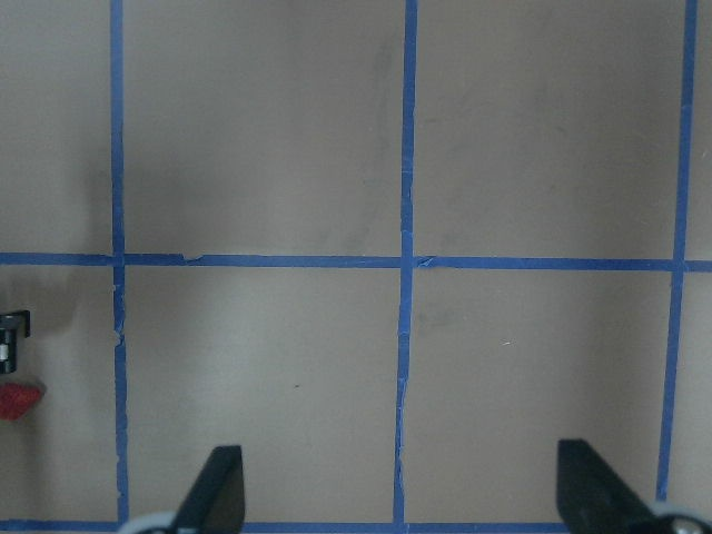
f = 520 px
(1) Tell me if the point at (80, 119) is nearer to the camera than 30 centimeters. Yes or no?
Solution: No
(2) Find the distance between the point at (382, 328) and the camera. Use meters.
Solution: 0.445 meters
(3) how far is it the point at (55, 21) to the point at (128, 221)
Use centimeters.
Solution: 17.1 centimeters
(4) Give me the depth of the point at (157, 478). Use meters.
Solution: 0.452 meters
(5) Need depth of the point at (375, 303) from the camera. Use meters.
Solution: 0.443 meters
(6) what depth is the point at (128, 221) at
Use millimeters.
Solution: 432 millimeters
